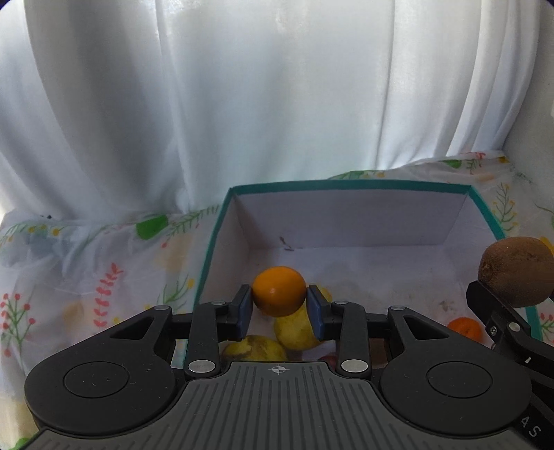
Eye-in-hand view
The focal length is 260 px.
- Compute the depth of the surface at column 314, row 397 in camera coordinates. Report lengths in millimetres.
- Looks like 50 mm.
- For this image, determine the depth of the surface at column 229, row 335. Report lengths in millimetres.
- Somewhere near 98 mm.
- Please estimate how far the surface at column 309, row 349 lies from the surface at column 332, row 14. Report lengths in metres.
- They're about 0.378 m apart.
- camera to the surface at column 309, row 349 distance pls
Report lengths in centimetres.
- The surface at column 309, row 349 sits about 22.4 cm away.
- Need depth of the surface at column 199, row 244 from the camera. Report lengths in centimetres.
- I'd estimate 36.3 cm.
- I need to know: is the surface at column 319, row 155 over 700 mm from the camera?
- no
